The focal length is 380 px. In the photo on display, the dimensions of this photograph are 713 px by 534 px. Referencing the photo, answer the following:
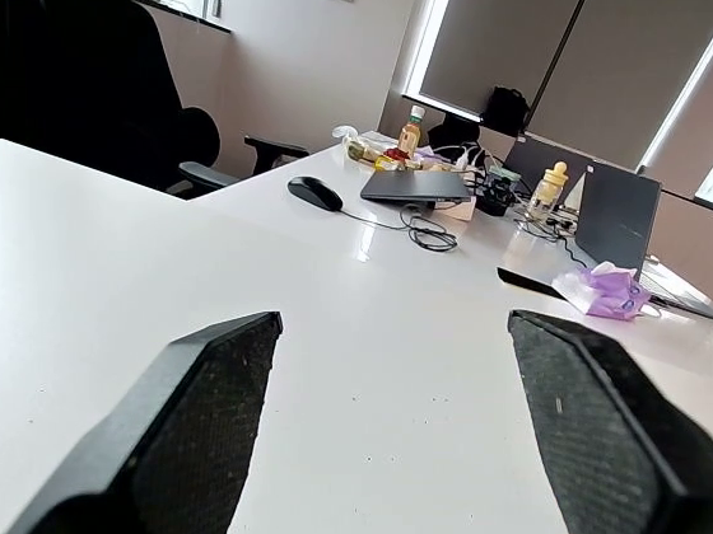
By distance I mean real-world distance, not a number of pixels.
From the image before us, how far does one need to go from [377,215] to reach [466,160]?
82.9 centimetres

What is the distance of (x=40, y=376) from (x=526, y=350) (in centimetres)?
27.6

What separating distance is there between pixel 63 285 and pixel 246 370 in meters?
0.309

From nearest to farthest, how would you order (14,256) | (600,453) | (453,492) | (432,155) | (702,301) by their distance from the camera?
(600,453)
(453,492)
(14,256)
(702,301)
(432,155)

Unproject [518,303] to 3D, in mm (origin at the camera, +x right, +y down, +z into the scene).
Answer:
(244, 54, 562)

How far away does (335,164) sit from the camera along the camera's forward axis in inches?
41.04

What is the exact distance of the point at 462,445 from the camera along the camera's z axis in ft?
0.908

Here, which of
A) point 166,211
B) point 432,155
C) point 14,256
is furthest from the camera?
point 432,155

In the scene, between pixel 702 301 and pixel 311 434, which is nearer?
pixel 311 434

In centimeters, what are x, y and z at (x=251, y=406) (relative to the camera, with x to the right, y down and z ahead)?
(-2.3, 3.1, 8.5)

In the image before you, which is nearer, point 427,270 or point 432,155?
point 427,270

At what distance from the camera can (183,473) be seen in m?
0.059

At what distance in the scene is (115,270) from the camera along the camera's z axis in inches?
13.88

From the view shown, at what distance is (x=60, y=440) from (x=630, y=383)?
258 millimetres

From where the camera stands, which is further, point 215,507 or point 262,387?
point 262,387

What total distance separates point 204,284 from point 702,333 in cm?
87.9

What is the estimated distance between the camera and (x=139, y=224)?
1.440 ft

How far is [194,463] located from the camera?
6.2cm

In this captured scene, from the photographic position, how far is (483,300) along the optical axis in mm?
532

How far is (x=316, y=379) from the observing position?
0.298m

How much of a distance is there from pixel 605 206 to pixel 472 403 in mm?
835

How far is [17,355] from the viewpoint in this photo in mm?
248

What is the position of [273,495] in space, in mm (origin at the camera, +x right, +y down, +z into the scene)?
(-46, 126, 209)
